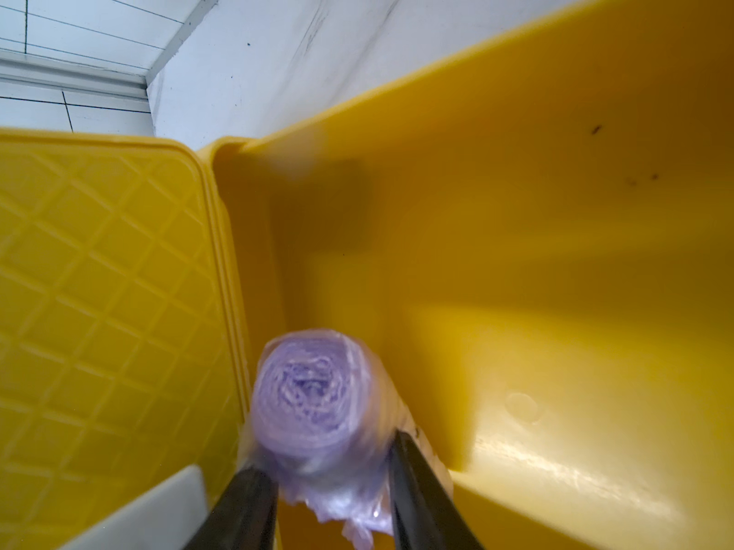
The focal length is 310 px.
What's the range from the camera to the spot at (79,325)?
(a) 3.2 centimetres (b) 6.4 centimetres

(b) 6.4 centimetres

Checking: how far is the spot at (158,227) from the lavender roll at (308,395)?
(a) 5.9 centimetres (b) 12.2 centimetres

(a) 5.9 centimetres

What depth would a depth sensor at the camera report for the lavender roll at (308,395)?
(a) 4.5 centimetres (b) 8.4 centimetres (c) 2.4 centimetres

(b) 8.4 centimetres

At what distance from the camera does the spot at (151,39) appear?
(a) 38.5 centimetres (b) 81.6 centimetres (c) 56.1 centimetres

(a) 38.5 centimetres

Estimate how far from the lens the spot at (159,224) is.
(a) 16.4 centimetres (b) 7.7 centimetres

(b) 7.7 centimetres

